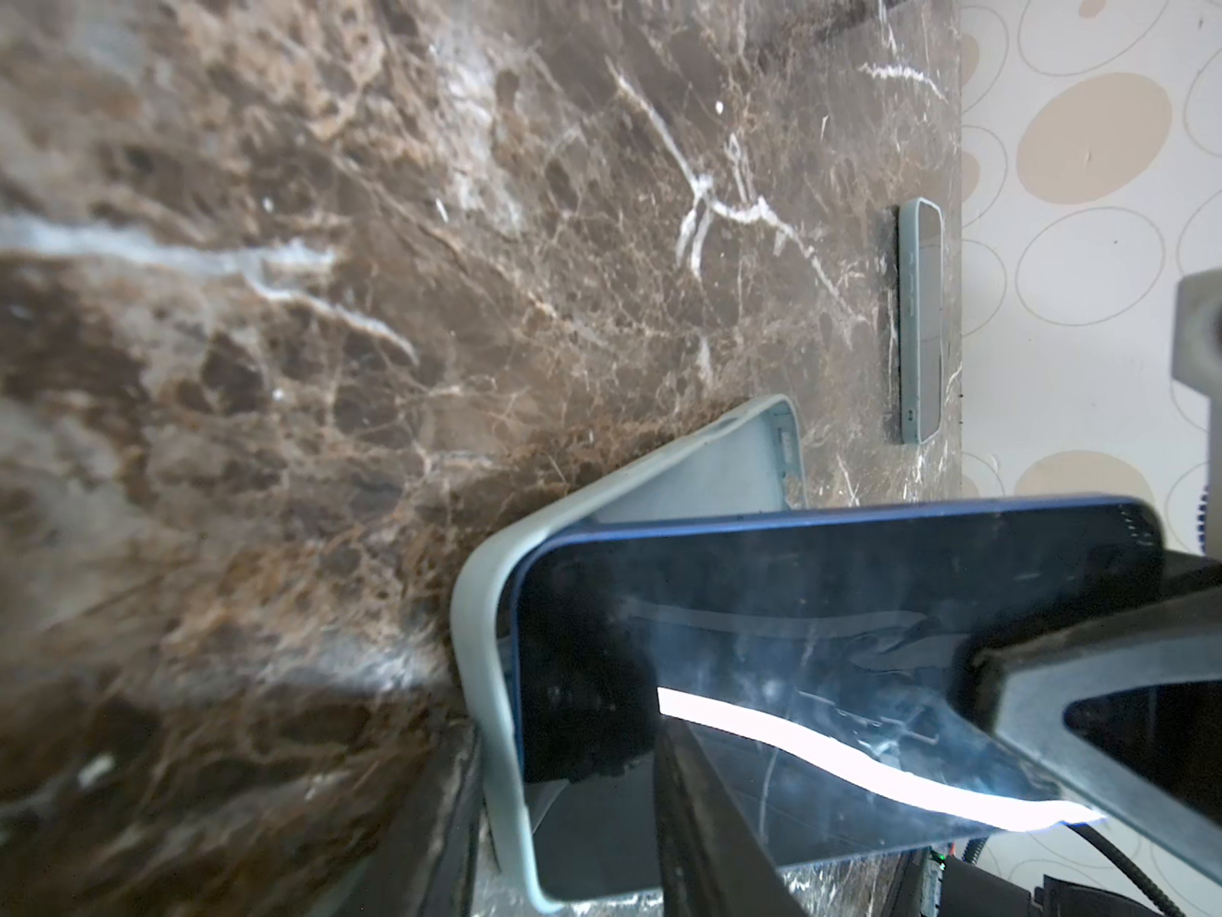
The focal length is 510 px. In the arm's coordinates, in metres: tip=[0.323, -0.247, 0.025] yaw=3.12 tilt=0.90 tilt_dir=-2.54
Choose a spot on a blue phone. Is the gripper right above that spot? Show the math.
Blue phone: pixel (831, 604)
Spot straight below the gripper: (554, 751)
Gap right in the image ≈ 0.045 m
Gap up in the image ≈ 0.023 m
Image right, in the arm's axes = (cos(yaw), sin(yaw)) = (cos(3.12), sin(3.12)) = (-1.000, 0.022)
Image up, in the arm's axes = (-sin(yaw), cos(yaw)) = (-0.022, -1.000)
Move = gap right × image right + gap up × image up = 0.045 × (-1.000, 0.022) + 0.023 × (-0.022, -1.000) = (-0.046, -0.022) m
Target = tip + move = (0.323, -0.247) + (-0.046, -0.022) = (0.277, -0.269) m
Distance to move = √((-0.046)² + (-0.022)²) = 0.051 m
Lined up (within 0.02 m)? 0.051 ≥ 0.02, so no
